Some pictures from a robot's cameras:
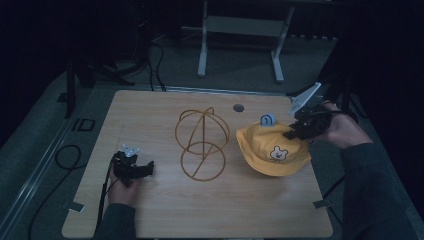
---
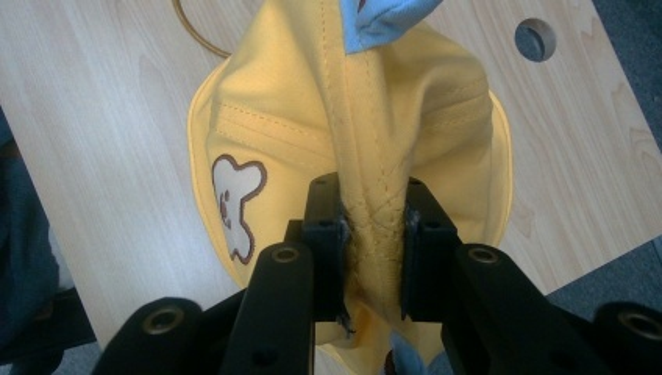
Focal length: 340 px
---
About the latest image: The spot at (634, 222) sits 368 millimeters from the camera.
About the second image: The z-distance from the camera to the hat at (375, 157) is 86 millimeters.
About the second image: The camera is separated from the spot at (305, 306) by 57 millimeters.
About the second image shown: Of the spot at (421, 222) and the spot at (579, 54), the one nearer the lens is the spot at (421, 222).
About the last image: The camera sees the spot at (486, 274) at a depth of 66 millimeters.
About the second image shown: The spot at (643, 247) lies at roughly 1004 millimeters from the camera.
